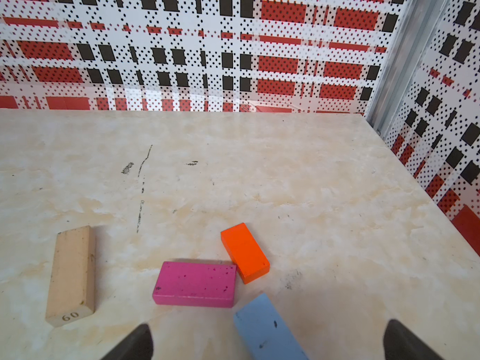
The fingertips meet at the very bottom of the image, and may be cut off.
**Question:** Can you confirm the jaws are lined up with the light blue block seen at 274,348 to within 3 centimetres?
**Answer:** no

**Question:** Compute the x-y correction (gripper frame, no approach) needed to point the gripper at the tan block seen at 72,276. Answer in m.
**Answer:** left 0.147 metres; down 0.037 metres

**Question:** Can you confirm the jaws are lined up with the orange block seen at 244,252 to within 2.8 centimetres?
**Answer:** no

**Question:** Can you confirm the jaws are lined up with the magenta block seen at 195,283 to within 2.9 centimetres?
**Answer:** no

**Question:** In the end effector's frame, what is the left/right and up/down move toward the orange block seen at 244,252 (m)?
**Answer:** left 0.018 metres; down 0.040 metres

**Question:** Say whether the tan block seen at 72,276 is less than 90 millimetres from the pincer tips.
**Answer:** no

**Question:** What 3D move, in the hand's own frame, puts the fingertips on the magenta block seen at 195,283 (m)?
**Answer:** left 0.054 metres; down 0.045 metres; forward 0.076 metres

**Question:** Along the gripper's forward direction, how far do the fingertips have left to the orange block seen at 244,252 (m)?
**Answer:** 0.107 metres

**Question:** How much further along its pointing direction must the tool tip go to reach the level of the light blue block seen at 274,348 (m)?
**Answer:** 0.039 metres

